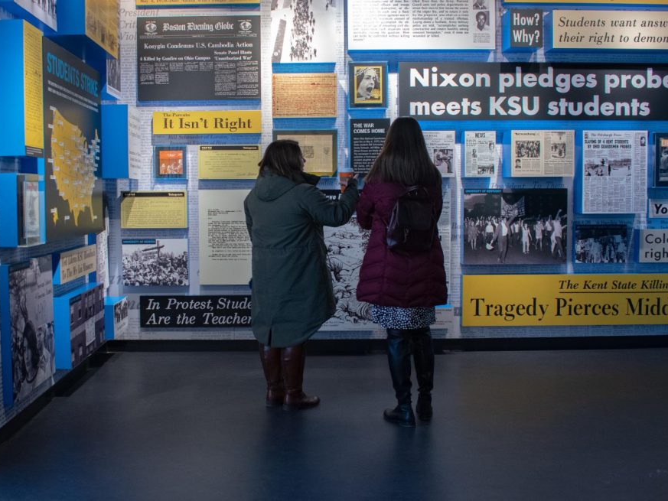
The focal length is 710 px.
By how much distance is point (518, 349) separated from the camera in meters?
5.16

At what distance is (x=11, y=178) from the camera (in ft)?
10.5

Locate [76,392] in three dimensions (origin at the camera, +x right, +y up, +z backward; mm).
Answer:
(-1492, -826, -4093)

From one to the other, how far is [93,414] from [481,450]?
1.98 m

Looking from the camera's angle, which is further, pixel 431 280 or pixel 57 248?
pixel 57 248

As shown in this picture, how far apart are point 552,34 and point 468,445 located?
3138 millimetres

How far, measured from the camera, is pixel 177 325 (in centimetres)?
516

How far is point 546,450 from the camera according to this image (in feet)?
10.3

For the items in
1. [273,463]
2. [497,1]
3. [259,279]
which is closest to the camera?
[273,463]

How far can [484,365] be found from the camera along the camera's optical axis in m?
4.72

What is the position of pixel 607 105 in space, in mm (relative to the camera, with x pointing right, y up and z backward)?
(1974, 1050, -5099)

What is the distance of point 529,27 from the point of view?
494 centimetres

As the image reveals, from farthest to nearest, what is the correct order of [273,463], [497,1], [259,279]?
[497,1]
[259,279]
[273,463]

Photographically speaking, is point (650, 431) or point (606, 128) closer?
point (650, 431)

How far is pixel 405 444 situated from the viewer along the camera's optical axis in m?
3.20

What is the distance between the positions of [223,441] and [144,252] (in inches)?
87.9

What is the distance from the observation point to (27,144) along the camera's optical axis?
128 inches

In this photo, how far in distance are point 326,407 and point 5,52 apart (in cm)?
234

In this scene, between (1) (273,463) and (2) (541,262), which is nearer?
(1) (273,463)

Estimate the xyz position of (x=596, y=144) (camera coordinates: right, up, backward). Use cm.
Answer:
(189, 76, -508)

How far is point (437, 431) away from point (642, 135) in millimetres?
2992

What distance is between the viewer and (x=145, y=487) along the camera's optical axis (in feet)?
9.00

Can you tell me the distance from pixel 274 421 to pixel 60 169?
69.3 inches
